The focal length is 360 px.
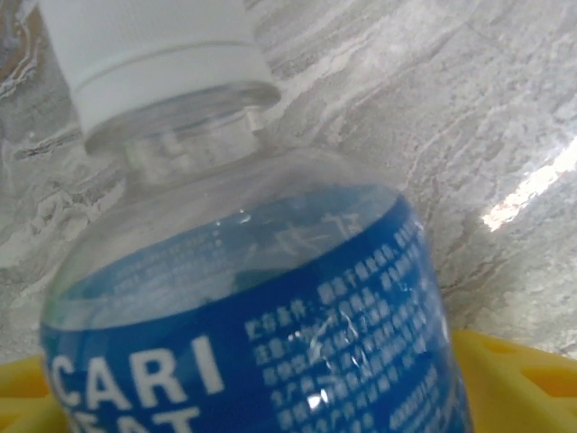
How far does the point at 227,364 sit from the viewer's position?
4.9 cm

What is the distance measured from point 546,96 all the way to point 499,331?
61 mm

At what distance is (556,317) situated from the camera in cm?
9.2

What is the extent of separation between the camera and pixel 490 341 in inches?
3.18

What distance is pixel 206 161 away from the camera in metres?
0.089

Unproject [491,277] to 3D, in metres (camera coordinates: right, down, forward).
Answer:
(0.052, 0.016, 0.092)

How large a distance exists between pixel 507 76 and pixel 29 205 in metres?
0.132

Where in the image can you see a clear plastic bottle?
(270,307)

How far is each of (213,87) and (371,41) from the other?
38 millimetres

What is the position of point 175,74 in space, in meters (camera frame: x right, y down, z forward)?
(-0.025, -0.031, 0.076)

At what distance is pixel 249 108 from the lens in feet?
0.285

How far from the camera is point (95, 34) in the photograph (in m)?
0.075

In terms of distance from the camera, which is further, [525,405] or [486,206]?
[486,206]

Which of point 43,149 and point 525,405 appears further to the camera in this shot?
point 43,149

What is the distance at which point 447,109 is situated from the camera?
0.272 feet

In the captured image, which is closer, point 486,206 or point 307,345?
point 307,345

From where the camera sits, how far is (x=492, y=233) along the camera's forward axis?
0.291ft

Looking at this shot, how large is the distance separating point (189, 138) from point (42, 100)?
0.045m
